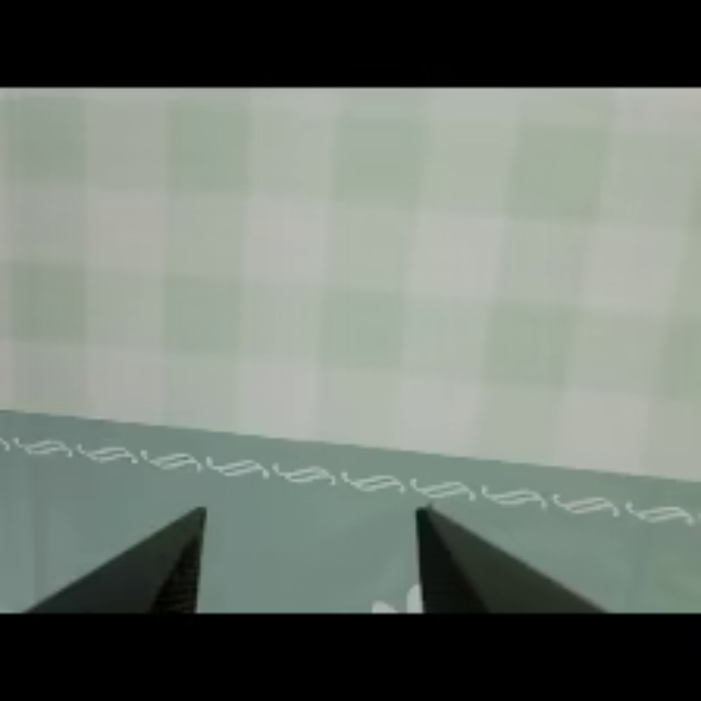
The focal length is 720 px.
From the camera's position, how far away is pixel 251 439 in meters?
0.372

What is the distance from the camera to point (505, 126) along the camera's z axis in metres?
0.320

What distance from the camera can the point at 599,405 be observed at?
0.347m

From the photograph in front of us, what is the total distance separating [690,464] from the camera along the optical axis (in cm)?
34.9

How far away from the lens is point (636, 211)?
32.3 cm

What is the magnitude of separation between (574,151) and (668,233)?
0.185 ft

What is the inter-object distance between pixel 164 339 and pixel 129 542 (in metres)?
0.117

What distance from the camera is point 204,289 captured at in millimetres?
354

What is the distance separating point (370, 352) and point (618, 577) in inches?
6.75

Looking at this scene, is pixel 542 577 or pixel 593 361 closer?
pixel 542 577

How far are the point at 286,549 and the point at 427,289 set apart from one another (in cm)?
15.6

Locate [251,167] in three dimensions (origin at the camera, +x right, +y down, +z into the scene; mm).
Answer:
(-24, -105, 337)

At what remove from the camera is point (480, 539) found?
17.2 cm

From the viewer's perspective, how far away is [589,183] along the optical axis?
0.322m

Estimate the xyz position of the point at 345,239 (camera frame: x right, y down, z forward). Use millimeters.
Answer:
(20, -72, 340)

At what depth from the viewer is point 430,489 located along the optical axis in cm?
36.7

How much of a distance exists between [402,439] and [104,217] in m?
0.183

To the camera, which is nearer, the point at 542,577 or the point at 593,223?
the point at 542,577

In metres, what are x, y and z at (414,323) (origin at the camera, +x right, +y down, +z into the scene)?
(0.053, -0.032, 0.347)

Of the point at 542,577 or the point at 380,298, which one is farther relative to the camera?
the point at 380,298

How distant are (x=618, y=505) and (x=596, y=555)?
1.14 inches
